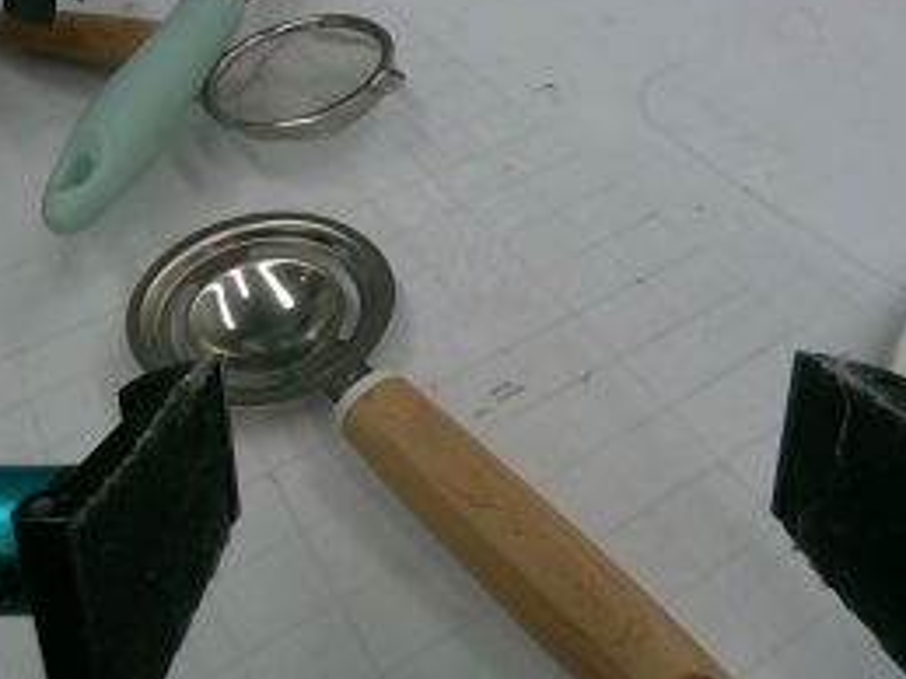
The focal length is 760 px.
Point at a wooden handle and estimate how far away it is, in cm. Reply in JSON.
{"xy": [543, 568], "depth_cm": 15.3}
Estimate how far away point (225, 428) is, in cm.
10.4
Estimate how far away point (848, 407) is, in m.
0.088
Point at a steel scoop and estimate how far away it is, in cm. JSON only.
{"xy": [271, 292], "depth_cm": 21.8}
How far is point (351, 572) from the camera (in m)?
0.174
